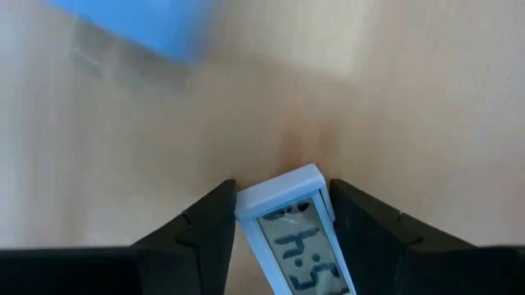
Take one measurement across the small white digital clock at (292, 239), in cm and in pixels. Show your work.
Actual size ≈ 3.0 cm
Opposite edges: (253, 251), (333, 228)
Apparent size = √((333 - 253)² + (251 - 228)²) = 83 px
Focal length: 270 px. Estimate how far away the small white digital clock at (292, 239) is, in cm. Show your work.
Depth = focal length × actual size / apparent size = 270 × 3.0 / 83 = 9.8 cm
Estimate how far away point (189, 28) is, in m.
0.093
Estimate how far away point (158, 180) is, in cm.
10.9
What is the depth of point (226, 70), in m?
0.099
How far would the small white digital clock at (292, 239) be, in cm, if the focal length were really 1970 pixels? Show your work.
Depth = focal length × actual size / apparent size = 1970 × 3.0 / 83 = 71.2 cm
